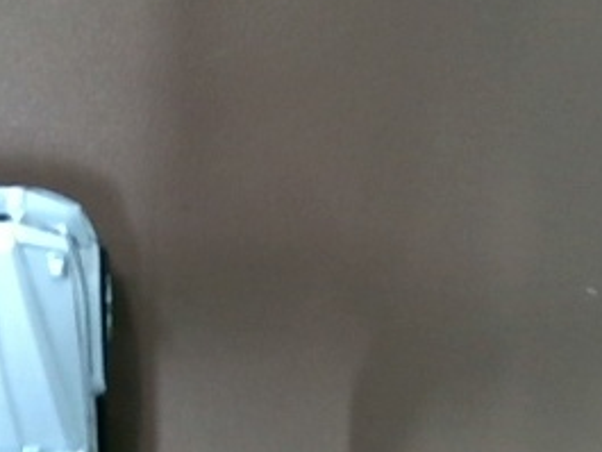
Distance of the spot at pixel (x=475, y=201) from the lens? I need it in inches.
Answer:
7
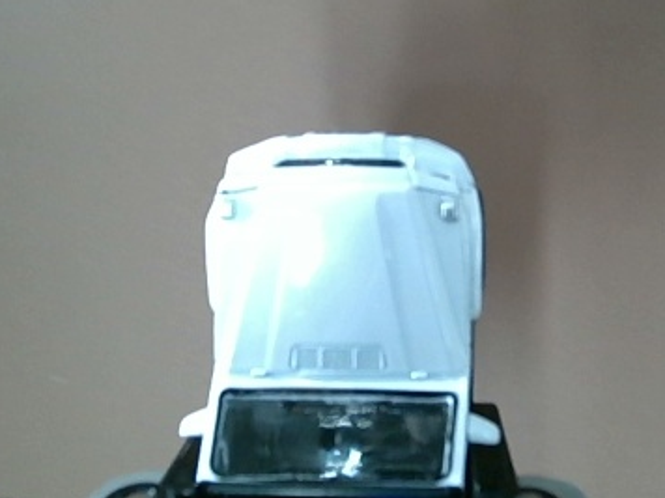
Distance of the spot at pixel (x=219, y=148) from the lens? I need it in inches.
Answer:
11
